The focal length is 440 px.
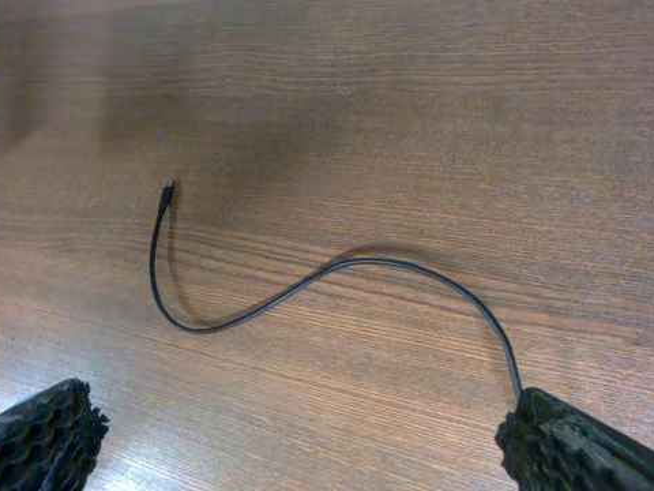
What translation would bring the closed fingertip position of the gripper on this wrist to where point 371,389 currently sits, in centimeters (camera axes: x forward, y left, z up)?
(22.9, -3.7, -7.0)

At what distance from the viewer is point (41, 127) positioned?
48.4 centimetres

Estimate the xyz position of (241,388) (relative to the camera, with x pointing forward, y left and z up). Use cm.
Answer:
(35.1, 6.8, -11.4)

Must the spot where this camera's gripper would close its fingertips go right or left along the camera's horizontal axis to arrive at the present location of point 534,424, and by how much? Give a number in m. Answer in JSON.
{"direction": "right", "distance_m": 0.046}

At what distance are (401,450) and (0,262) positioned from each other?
17.58 inches

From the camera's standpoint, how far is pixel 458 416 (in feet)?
0.999

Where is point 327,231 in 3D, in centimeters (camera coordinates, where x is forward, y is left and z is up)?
(36.0, 0.0, 1.2)

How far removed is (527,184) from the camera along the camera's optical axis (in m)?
0.325

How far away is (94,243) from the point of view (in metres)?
0.425

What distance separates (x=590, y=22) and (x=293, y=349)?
33.5 cm

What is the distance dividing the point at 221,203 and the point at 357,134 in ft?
0.441

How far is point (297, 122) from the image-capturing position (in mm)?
391

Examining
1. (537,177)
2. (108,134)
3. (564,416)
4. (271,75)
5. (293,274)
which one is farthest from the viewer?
(108,134)

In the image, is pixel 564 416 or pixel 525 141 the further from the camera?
pixel 525 141

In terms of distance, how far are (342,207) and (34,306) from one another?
328 millimetres

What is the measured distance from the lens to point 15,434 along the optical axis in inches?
2.71

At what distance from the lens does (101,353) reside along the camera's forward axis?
1.295 feet

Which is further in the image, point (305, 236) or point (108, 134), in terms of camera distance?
point (108, 134)

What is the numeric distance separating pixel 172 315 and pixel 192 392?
2.67 inches

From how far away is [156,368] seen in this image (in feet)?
1.232

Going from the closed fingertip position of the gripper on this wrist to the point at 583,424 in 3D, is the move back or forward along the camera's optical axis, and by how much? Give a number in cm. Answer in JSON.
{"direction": "back", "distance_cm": 1.8}

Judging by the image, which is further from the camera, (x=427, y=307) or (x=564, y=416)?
(x=427, y=307)

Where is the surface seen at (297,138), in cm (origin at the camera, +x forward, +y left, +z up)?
(38.7, 2.6, 9.4)

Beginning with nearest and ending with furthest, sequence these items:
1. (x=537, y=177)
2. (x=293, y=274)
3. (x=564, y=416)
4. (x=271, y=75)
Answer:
(x=564, y=416) → (x=537, y=177) → (x=293, y=274) → (x=271, y=75)

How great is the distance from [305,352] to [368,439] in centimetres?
7.7

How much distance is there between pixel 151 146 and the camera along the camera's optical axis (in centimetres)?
43.2

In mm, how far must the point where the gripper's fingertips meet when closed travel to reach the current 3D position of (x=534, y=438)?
46
